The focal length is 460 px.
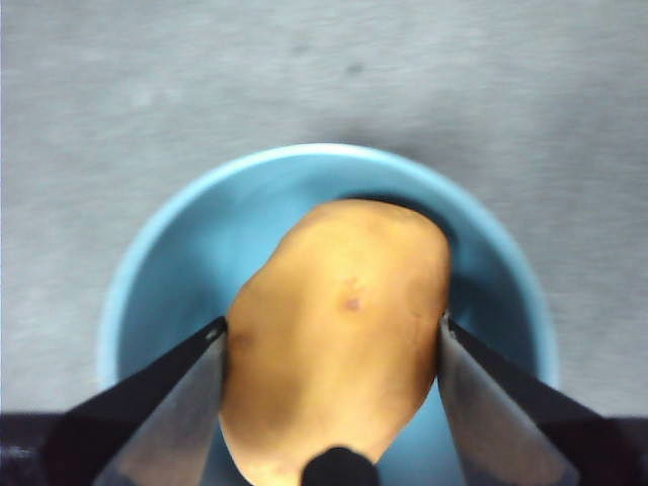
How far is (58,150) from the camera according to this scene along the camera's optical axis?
190 mm

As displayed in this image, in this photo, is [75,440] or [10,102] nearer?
[75,440]

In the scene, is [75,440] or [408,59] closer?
[75,440]

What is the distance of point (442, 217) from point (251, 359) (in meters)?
0.070

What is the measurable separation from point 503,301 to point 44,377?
17.8cm

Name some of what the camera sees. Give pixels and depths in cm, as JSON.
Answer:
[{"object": "tan potato", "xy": [340, 344], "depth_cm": 10.9}, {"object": "blue bowl", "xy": [162, 264], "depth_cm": 13.7}]

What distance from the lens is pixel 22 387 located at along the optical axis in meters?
0.185

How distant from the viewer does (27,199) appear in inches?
7.47

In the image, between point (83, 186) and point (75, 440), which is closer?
point (75, 440)

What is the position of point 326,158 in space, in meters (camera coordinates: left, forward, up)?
(0.002, 0.132, 0.024)

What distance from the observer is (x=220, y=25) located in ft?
0.625

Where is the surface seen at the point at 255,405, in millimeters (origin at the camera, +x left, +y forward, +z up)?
(18, 110, -39)

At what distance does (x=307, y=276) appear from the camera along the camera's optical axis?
118mm

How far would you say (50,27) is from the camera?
0.194m

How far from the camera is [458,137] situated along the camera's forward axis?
0.182m

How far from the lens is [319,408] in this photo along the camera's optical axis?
0.105 metres

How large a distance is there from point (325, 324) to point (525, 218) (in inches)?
4.19

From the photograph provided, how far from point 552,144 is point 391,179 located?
0.275 ft
